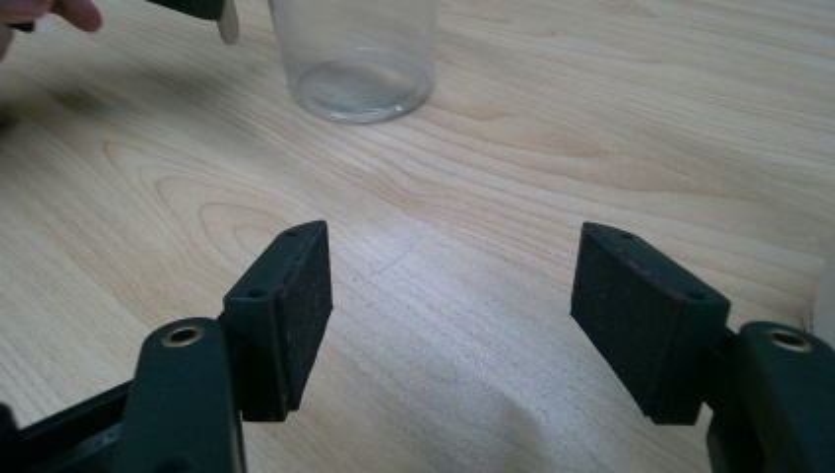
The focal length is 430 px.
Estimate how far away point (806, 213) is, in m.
0.171
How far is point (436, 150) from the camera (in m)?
0.199
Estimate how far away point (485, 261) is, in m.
0.158
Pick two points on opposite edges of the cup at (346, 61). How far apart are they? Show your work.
Physical size ≈ 7.1 cm
Endpoints: (282, 61), (432, 61)
Size in pixels = 432 - 282 = 150 px
